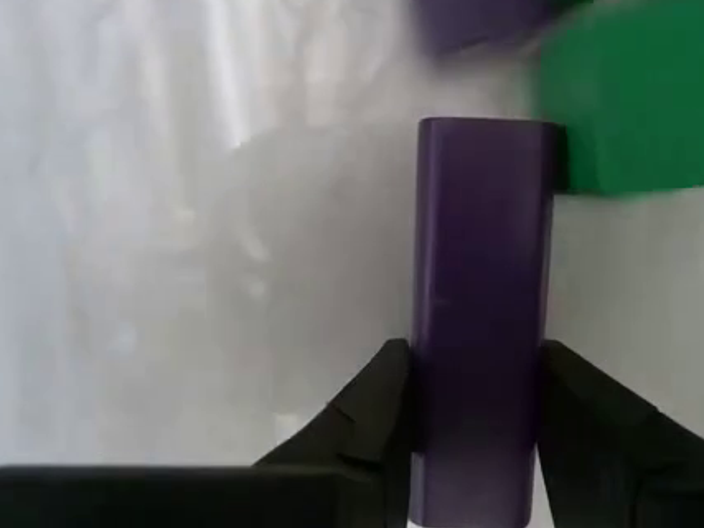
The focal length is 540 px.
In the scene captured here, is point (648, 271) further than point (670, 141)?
Yes

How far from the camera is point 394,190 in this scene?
4.23 inches

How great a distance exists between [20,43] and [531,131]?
9.4 centimetres

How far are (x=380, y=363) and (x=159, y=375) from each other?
0.049 metres

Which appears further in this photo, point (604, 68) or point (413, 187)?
point (413, 187)

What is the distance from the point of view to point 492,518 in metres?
0.085

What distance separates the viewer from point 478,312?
3.34 inches

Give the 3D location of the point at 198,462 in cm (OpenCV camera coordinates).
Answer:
(-3.2, 4.2, 11.6)

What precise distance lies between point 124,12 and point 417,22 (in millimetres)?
54

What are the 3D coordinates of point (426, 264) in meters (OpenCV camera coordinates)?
(0.012, 0.000, 0.086)

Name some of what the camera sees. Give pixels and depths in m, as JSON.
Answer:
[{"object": "purple block", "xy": [482, 307], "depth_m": 0.085}]

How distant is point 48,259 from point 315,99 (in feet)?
0.200

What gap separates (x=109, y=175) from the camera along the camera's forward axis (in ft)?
0.357

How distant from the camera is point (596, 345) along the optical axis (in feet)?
0.363

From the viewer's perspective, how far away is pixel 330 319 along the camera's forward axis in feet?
0.365

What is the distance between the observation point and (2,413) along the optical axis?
11.6cm

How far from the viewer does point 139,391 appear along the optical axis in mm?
114

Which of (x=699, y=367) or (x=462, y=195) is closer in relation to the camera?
(x=462, y=195)
